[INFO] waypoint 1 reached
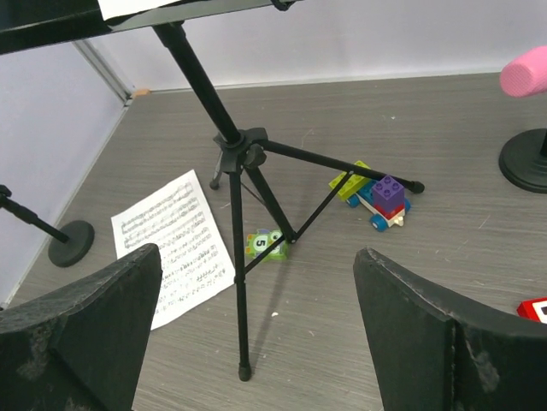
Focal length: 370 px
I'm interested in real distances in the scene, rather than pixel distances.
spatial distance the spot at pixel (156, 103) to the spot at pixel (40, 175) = 33.9 centimeters
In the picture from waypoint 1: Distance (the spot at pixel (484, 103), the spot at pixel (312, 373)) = 53.5 centimeters
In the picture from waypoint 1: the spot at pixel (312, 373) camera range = 50.4 centimeters
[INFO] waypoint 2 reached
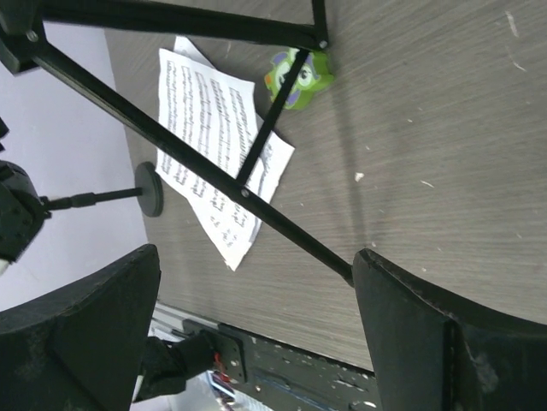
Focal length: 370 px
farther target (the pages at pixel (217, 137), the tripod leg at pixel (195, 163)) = the pages
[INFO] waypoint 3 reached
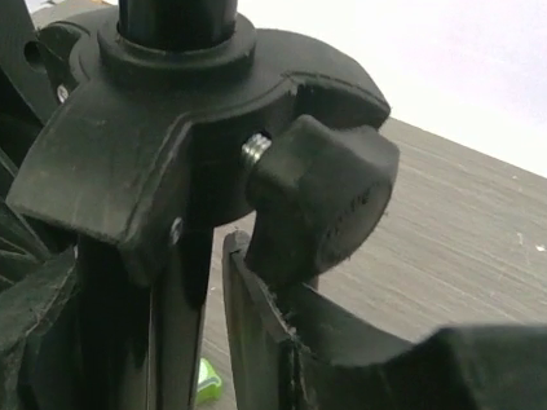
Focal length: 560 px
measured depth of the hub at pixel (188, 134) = 8.9 centimeters
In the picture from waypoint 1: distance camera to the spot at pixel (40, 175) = 88.1 centimeters
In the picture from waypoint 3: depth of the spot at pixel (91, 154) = 8.4 centimeters
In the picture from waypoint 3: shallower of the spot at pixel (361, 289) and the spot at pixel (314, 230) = the spot at pixel (314, 230)
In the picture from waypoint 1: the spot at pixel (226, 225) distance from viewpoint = 68.6 centimeters
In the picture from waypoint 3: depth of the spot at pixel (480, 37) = 59.7 centimeters
